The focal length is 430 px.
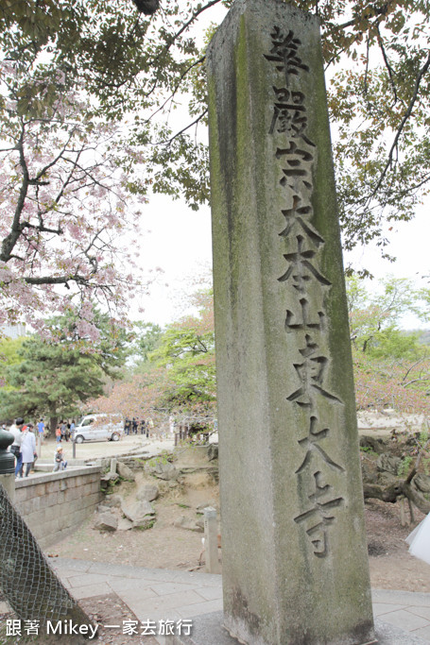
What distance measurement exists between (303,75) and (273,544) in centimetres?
242

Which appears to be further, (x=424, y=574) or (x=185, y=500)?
(x=185, y=500)

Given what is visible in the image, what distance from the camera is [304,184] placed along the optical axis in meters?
2.25

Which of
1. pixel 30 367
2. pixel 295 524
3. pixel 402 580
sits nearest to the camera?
pixel 295 524

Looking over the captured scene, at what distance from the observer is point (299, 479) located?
195cm

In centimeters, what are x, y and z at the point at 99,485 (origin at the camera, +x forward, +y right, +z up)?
(1195, -322, -456)

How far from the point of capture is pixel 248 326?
213 centimetres

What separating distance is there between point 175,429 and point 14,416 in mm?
11710

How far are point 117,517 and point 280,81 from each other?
36.5 feet

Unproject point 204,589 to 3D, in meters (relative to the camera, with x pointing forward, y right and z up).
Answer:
(5.00, -0.12, -3.12)

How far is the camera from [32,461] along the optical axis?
1102 cm

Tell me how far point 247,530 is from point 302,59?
8.25ft

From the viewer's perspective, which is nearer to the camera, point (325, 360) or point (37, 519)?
point (325, 360)

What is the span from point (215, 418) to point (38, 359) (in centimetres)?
1393

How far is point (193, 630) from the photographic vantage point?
2.16 metres

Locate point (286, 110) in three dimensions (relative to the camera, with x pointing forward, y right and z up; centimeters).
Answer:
(230, 39, 114)

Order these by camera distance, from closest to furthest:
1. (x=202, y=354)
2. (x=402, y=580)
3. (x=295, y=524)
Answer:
1. (x=295, y=524)
2. (x=402, y=580)
3. (x=202, y=354)

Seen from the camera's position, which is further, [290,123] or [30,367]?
[30,367]

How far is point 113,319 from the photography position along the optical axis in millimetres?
8914

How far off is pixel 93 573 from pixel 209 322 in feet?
20.7

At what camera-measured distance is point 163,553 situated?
930 cm

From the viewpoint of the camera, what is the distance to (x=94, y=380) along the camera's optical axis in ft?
70.2

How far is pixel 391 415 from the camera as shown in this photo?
27.3 feet
